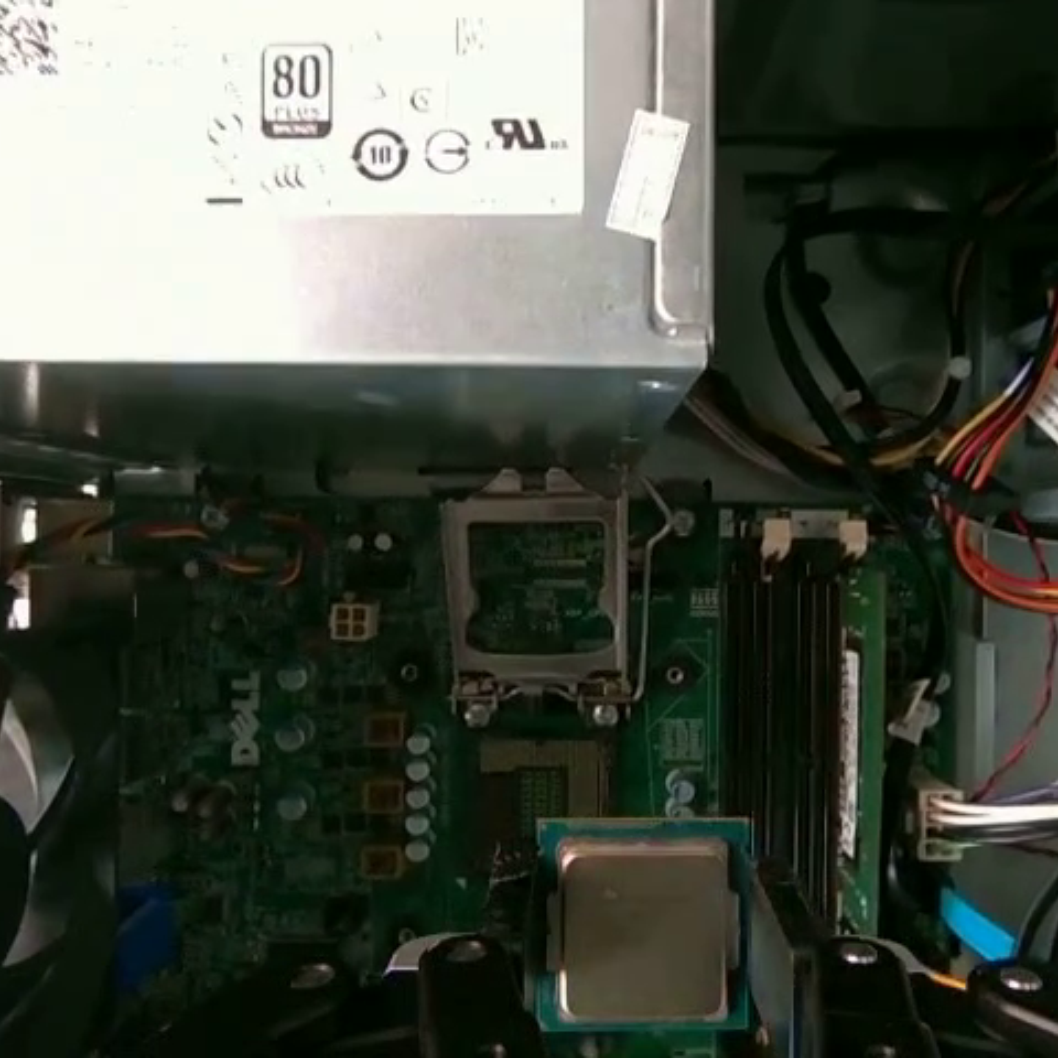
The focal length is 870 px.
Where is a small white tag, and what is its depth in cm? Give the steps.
Location: (655, 144)
Endpoints: (632, 235), (664, 116)
Span in pixels = sqrt((664 - 632)**2 + (235 - 116)**2) = 123 px
True span ~ 1.6 cm
Distance from the camera = focal length * true span / span in pixels = 870 * 1.6 / 123 = 11.3 cm
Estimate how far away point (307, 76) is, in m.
0.11
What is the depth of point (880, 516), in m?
0.25
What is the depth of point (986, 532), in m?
0.24
